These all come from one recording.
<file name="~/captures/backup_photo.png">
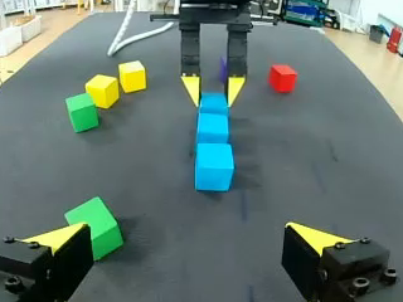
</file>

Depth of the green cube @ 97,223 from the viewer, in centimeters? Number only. 16.7
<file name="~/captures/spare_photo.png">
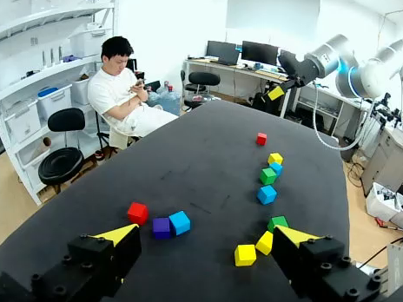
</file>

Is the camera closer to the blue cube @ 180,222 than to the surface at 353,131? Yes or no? yes
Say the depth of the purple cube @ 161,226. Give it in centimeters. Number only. 30.3
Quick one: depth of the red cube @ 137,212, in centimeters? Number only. 32.4
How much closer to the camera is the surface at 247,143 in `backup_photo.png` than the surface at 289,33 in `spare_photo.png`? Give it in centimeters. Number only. 213.4
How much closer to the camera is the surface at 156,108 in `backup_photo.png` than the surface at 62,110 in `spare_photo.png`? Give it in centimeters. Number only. 54.5
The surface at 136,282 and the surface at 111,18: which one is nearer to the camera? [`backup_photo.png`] surface at 136,282
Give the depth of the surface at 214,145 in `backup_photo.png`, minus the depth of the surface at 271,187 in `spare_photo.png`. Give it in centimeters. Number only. -16.6
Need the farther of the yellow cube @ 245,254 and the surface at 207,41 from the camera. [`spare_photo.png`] surface at 207,41
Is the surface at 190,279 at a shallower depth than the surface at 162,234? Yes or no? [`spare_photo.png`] yes
